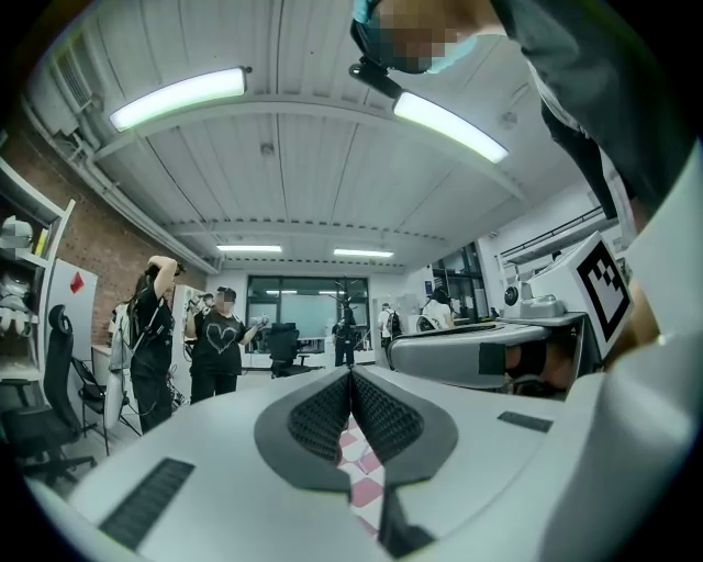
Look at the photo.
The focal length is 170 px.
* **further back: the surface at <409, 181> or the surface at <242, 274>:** surface at <242, 274>
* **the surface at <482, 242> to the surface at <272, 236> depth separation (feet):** 12
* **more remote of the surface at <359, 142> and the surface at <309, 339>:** surface at <309, 339>
